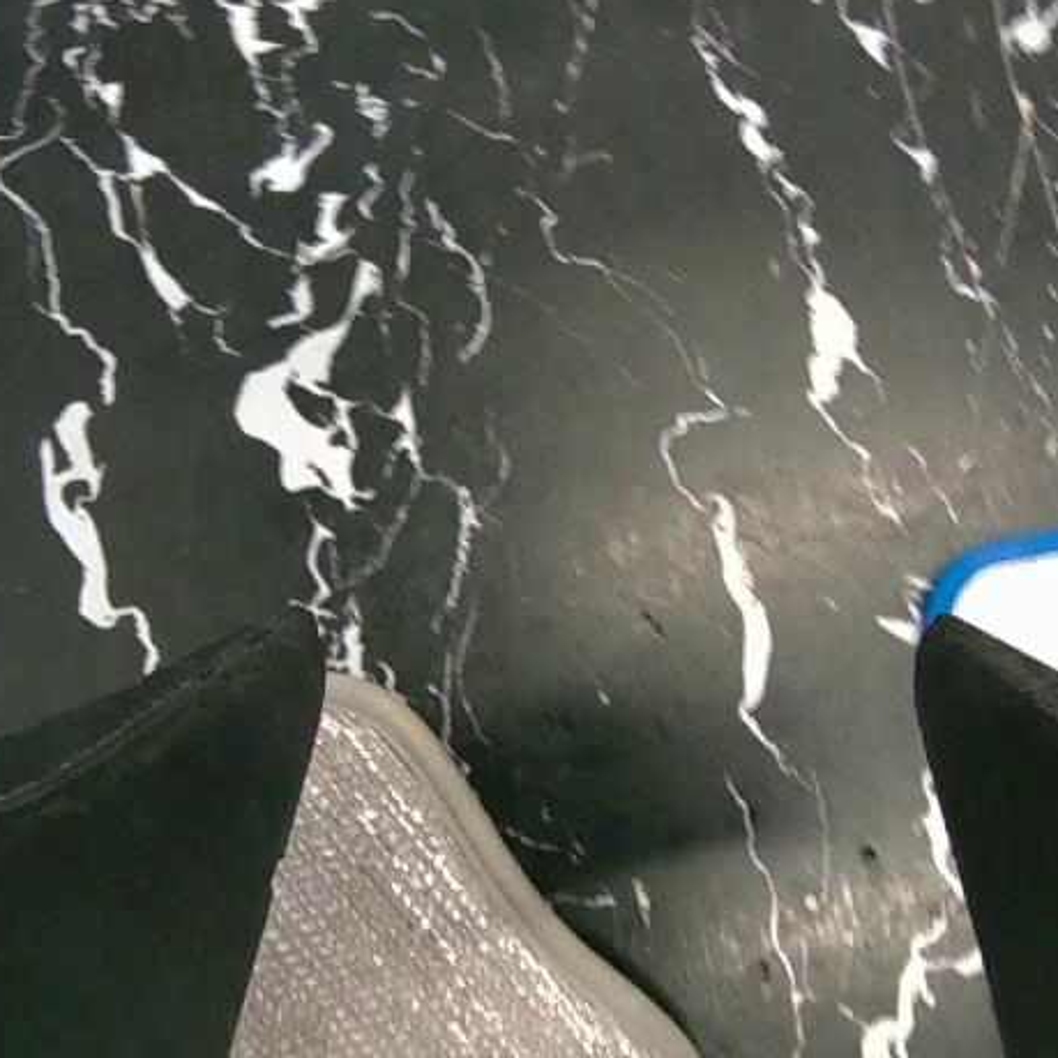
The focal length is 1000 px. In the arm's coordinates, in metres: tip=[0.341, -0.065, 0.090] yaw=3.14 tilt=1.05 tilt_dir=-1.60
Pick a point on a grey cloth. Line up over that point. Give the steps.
Grey cloth: at (416, 966)
Spot straight below the gripper: (606, 652)
Error right in the picture ≈ -0.038 m
Error up in the picture ≈ -0.063 m
Picture right, in the arm's axes = (cos(yaw), sin(yaw)) = (cos(3.14), sin(3.14)) = (-1.000, 0.002)
Picture up, in the arm's axes = (-sin(yaw), cos(yaw)) = (-0.002, -1.000)
Move = error right × picture right + error up × picture up = -0.038 × (-1.000, 0.002) + (-0.063) × (-0.002, -1.000) = (0.038, 0.063) m
Target = tip + move = (0.341, -0.065) + (0.038, 0.063) = (0.379, -0.002) m
Length of the move = √(0.038² + 0.063²) = 0.074 m
Lined up before the move (within 0.02 m)? 0.074 ≥ 0.02, so no
